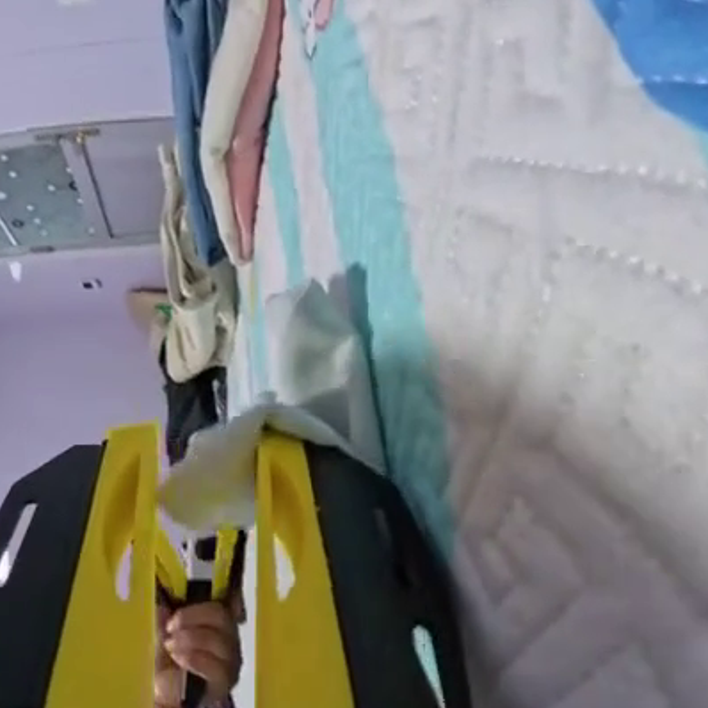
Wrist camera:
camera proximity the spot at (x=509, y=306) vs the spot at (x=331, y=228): the spot at (x=509, y=306)
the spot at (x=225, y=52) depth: 29.9 cm
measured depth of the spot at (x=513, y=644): 8.5 cm
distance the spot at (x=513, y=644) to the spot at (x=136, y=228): 238.4 cm
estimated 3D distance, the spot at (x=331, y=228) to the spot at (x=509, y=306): 13.0 cm
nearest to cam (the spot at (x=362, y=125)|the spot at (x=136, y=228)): the spot at (x=362, y=125)
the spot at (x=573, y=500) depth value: 7.6 cm
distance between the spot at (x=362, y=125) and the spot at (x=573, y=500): 13.5 cm
